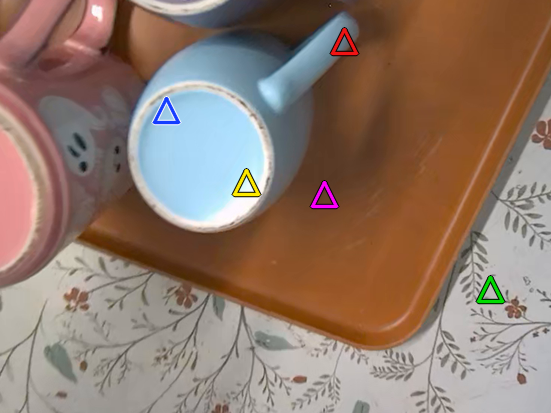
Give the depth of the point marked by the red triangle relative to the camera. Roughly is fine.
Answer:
About 225 mm
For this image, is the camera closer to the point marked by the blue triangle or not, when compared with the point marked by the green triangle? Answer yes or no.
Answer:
Yes
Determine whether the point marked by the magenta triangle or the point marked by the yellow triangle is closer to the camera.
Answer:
The point marked by the yellow triangle
